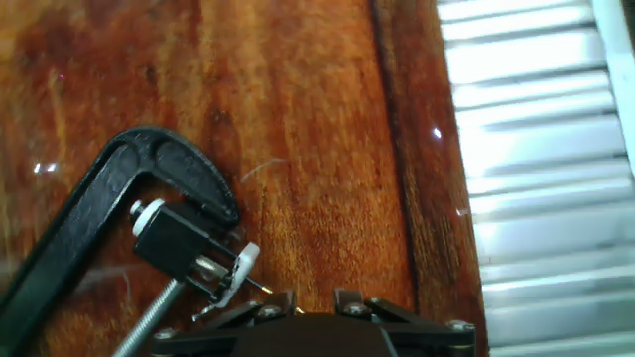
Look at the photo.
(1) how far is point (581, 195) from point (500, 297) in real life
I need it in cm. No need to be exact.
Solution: 12 cm
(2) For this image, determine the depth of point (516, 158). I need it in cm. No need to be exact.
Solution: 41 cm
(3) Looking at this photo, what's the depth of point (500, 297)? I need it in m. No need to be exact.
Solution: 0.41 m
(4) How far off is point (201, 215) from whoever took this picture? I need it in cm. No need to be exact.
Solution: 36 cm
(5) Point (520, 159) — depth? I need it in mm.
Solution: 413 mm
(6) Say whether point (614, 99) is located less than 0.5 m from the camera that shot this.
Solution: yes
